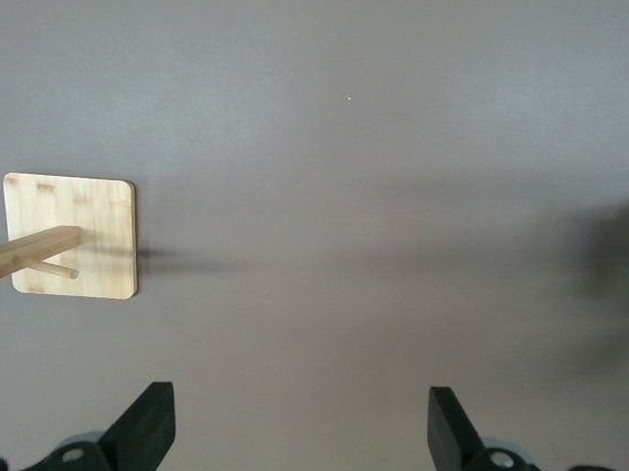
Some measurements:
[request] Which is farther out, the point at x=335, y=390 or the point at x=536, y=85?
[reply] The point at x=335, y=390 is the more distant one.
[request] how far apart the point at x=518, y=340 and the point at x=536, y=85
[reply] Looks like 13.8 inches.
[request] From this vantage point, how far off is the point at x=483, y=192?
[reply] That's 22.4 inches.
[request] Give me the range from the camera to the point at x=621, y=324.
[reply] 23.8 inches or so.
